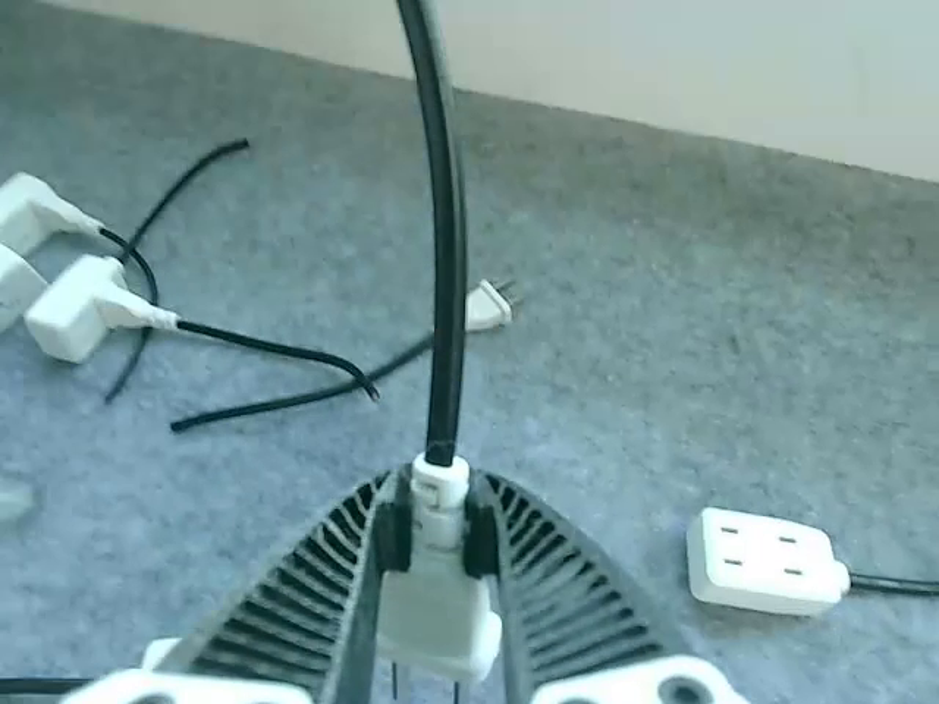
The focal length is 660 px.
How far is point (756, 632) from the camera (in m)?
0.242
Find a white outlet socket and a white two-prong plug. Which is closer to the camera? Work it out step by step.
White outlet socket: at (763, 561), depth: about 23.5 cm
White two-prong plug: at (436, 594), depth: about 12.7 cm
Depths: 12.7 < 23.5
Closer: white two-prong plug
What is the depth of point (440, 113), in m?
0.104
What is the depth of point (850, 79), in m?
0.376
